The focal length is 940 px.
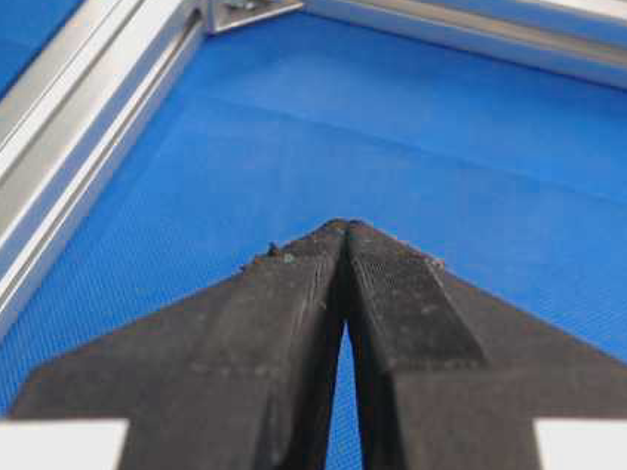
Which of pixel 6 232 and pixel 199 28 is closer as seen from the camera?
pixel 6 232

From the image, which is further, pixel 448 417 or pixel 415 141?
pixel 415 141

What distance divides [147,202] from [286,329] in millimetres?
208

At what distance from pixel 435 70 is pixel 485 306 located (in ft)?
0.81

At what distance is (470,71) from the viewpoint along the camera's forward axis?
0.34 meters

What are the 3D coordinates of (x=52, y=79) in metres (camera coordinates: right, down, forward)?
(-0.081, -0.048, 0.293)

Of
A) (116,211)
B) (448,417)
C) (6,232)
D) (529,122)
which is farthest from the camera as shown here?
(529,122)

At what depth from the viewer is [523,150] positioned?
0.31 meters

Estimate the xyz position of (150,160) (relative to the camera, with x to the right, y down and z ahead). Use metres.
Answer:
(-0.052, -0.024, 0.304)

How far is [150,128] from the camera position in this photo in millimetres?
313

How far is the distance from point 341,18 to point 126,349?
0.28 m

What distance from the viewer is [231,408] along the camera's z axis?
72mm

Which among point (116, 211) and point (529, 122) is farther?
point (529, 122)

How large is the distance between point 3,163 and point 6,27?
94 millimetres

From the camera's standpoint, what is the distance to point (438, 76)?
33.3cm

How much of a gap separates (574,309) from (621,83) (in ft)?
0.33

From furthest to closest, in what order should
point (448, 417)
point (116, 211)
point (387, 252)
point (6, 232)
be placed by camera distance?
point (116, 211), point (6, 232), point (387, 252), point (448, 417)

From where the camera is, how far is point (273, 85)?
328 mm

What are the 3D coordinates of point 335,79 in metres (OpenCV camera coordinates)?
(0.008, -0.055, 0.331)

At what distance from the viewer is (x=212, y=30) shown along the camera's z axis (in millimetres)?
337

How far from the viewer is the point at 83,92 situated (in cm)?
29.2

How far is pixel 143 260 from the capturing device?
0.28 metres

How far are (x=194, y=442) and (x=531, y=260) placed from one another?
0.739ft
